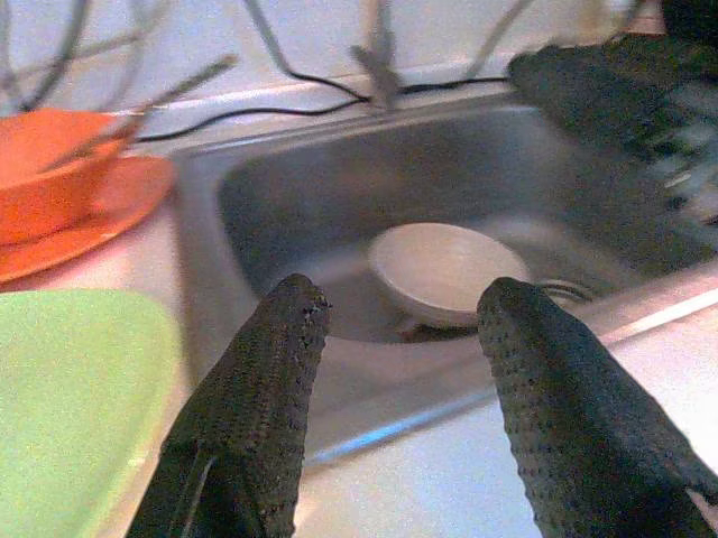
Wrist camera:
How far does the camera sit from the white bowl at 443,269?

50.5 cm

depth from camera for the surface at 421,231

54.3 cm

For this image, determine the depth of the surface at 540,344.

7.4 cm

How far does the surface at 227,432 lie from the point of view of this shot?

6.0 cm

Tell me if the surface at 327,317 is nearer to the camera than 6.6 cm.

No

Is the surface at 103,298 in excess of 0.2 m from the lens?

Yes

